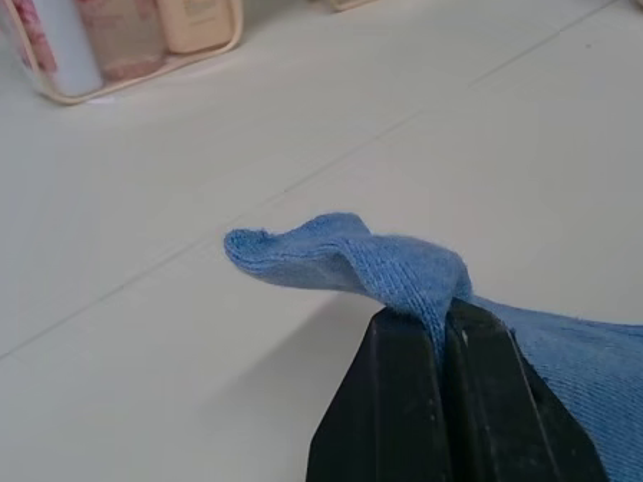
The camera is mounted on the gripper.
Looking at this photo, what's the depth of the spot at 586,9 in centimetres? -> ~35.6 cm
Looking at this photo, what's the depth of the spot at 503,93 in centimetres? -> ~28.9 cm
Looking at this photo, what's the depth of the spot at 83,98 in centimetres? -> ~32.2 cm
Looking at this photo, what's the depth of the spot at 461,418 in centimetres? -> ~6.4 cm
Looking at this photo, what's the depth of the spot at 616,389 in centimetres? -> ~11.5 cm
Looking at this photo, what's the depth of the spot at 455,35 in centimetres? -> ~34.9 cm
